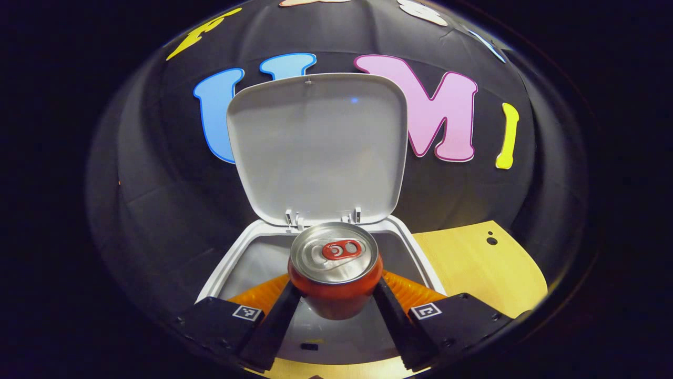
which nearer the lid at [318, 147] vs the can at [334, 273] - the can
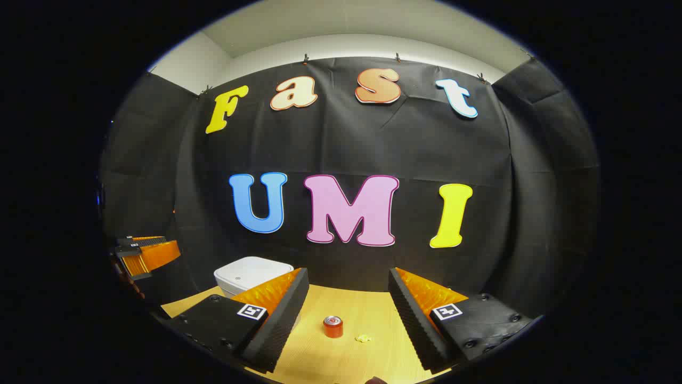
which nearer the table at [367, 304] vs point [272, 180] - the table at [367, 304]
